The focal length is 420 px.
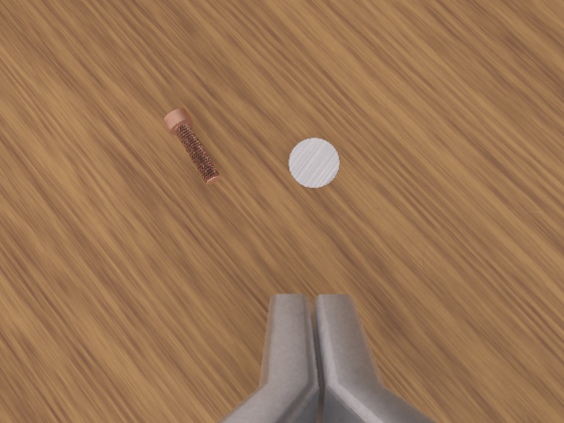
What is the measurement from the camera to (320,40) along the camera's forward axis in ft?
0.655

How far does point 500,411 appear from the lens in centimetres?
17.9

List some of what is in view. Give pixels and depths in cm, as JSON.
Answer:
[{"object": "coin", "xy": [314, 163], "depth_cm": 19.3}, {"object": "bolt", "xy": [191, 142], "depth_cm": 19.2}]

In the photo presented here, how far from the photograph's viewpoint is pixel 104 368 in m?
0.196

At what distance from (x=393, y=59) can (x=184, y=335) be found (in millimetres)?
162

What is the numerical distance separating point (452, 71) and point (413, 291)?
10.2cm

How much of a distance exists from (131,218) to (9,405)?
0.107 meters

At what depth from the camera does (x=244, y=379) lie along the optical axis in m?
0.190

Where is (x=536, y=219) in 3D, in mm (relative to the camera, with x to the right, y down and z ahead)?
(110, 3, 184)

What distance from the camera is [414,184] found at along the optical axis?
19.0 centimetres

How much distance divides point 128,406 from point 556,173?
0.720 feet

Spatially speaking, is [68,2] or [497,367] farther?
[68,2]

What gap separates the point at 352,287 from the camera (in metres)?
0.189

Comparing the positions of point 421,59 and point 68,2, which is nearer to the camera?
point 421,59

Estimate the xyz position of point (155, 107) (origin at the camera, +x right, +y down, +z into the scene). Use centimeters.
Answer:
(-6.3, -5.2, 20.5)

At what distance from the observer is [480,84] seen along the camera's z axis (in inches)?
7.51

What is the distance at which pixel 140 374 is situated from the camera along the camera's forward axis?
7.65 inches

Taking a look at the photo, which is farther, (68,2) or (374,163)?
(68,2)
